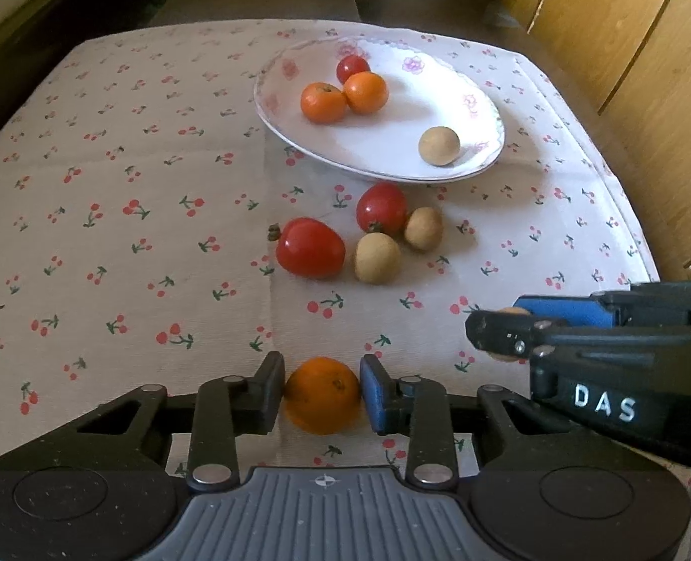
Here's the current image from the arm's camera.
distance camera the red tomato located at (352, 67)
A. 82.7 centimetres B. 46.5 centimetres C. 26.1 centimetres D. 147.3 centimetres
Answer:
C.
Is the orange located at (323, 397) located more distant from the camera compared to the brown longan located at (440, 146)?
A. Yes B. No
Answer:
B.
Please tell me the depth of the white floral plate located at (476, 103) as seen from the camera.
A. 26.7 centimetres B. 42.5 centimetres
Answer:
A.
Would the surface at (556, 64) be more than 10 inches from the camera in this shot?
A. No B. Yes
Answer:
B.
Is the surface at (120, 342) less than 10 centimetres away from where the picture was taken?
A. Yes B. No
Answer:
B.
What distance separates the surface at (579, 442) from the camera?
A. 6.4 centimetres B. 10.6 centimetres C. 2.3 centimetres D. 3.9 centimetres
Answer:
A.
